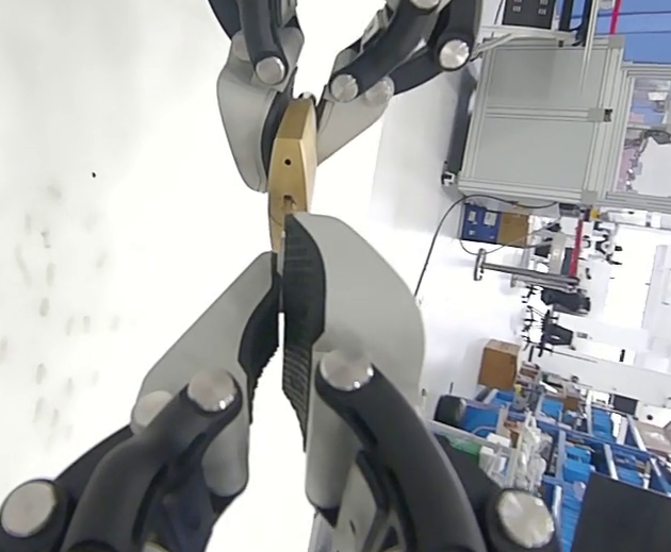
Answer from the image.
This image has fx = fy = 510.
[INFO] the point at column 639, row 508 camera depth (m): 1.9
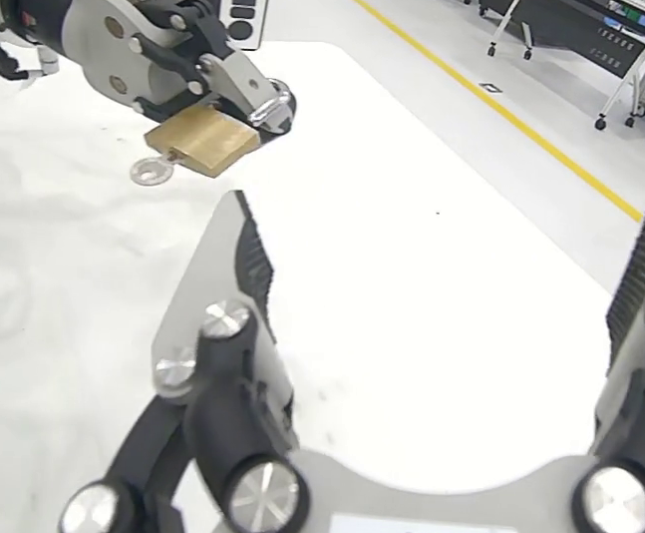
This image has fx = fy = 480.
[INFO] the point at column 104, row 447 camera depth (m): 0.3
